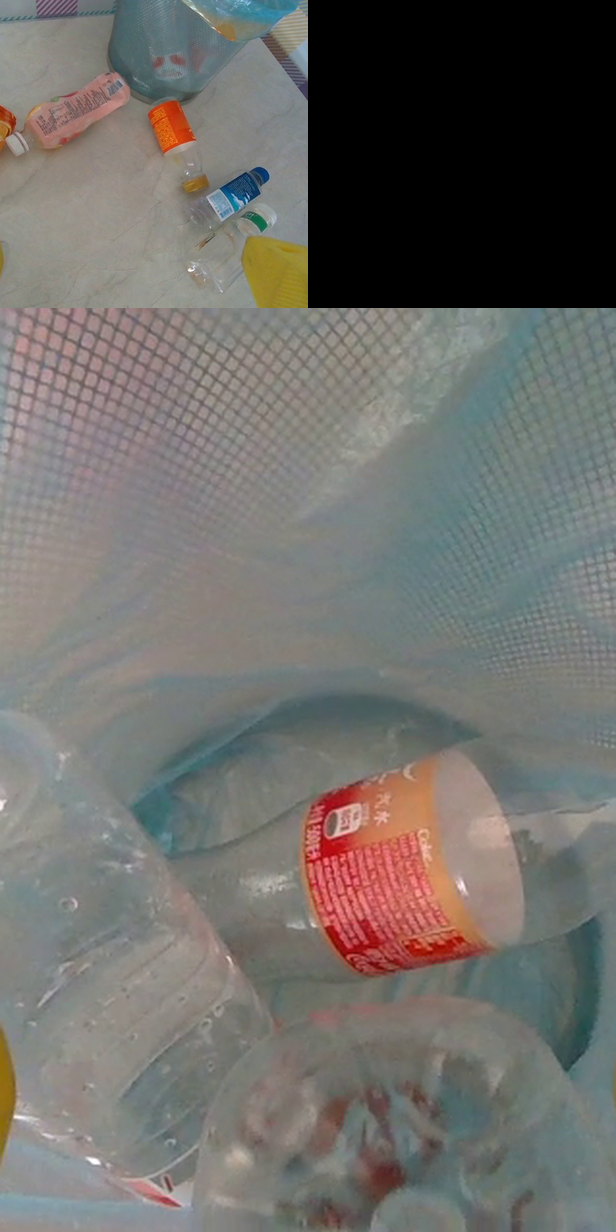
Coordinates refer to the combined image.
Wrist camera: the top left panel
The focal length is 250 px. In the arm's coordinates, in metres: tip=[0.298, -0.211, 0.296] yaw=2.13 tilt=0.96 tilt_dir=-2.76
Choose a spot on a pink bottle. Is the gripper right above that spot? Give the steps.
Pink bottle: at (79, 110)
Spot straight below the gripper: (68, 276)
Error right in the picture ~ -0.008 m (as if seen from straight overhead; perspective puts the point's pixel right of the landing spot)
Error up in the picture ~ 0.216 m
Picture right, in the arm's axes = (cos(yaw), sin(yaw)) = (cos(2.13), sin(2.13)) = (-0.531, 0.848)
Picture up, in the arm's axes = (-sin(yaw), cos(yaw)) = (-0.848, -0.531)
Move = error right * picture right + error up * picture up = -0.008 * (-0.531, 0.848) + 0.216 * (-0.848, -0.531) = (-0.179, -0.121) m
Target = tip + move = (0.298, -0.211) + (-0.179, -0.121) = (0.119, -0.332) m
Distance to move = sqrt((-0.179)**2 + (-0.121)**2) = 0.216 m
Lined up (within 0.02 m)? 0.216 >= 0.02, so no
